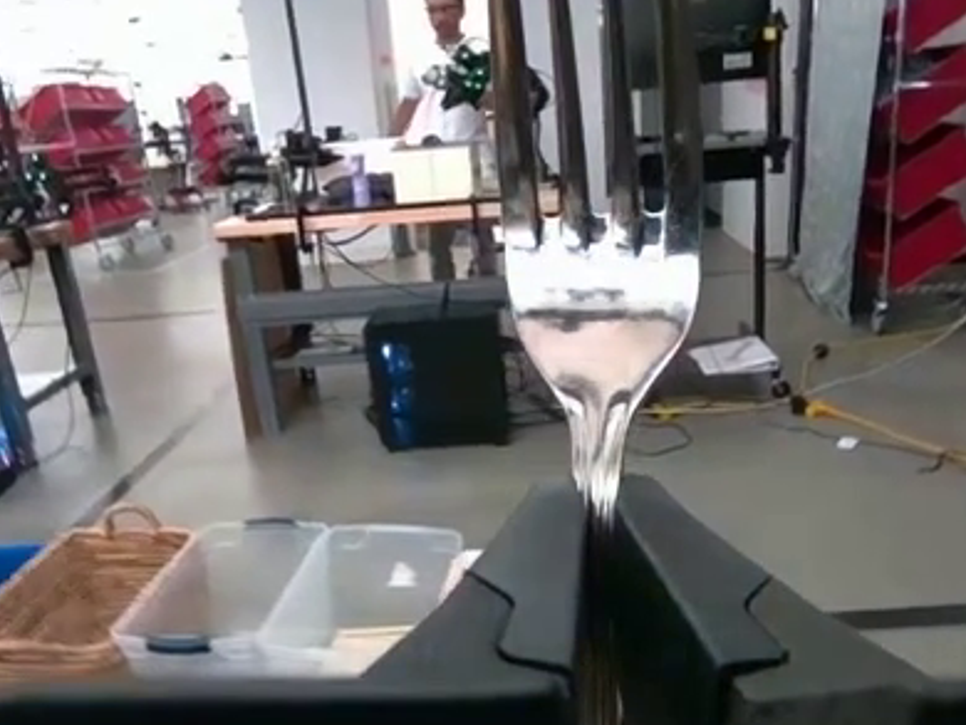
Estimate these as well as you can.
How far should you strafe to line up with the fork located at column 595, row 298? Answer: left by 0.001 meters
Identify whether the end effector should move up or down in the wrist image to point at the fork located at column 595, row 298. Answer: up
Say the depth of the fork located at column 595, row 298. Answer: 0.107 meters
